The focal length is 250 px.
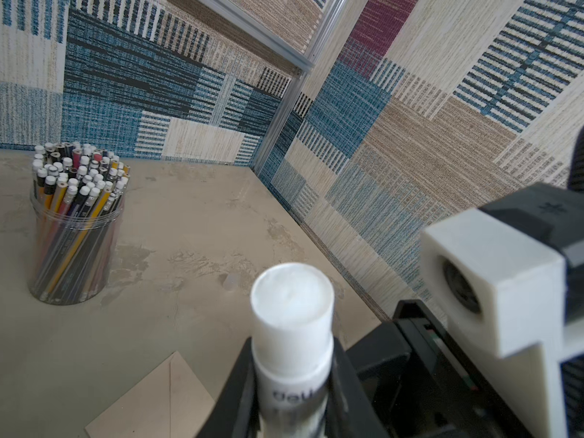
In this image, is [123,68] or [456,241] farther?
[123,68]

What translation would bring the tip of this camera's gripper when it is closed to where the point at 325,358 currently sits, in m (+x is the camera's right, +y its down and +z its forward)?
(0.010, -0.010, -0.023)

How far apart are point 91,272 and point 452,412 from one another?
1.289ft

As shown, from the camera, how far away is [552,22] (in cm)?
45.1

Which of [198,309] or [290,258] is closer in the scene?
[198,309]

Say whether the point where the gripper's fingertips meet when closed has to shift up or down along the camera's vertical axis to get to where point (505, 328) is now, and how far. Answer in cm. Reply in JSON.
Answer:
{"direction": "up", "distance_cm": 2.1}

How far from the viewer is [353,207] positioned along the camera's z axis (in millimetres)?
744

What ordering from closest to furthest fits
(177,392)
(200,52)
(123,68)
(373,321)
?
1. (177,392)
2. (123,68)
3. (200,52)
4. (373,321)

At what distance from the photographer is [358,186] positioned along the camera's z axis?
72.6 centimetres

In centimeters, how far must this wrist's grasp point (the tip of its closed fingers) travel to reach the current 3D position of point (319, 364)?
2.8

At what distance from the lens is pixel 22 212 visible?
14.93 inches

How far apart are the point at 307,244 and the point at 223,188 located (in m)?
0.293

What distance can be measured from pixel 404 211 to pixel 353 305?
269 millimetres

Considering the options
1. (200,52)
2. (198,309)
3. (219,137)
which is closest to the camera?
(198,309)

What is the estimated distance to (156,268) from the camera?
0.430 meters

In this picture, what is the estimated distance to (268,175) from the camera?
943mm

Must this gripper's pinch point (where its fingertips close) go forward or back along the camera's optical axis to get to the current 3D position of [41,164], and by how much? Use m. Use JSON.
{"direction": "forward", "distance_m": 0.138}

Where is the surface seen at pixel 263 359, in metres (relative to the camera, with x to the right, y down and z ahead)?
(-0.008, 0.036, 0.069)

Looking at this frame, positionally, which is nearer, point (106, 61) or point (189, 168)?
point (106, 61)

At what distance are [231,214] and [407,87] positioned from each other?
547mm

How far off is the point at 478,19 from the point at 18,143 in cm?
96.4

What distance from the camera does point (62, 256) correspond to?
28.5 cm

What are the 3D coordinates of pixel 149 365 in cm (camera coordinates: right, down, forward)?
(-18.8, 18.0, 32.9)

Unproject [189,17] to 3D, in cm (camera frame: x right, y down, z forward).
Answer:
(-22.0, -40.8, 51.9)

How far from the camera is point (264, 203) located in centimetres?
77.5

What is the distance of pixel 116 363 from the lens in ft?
1.026

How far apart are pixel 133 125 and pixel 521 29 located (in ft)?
2.812
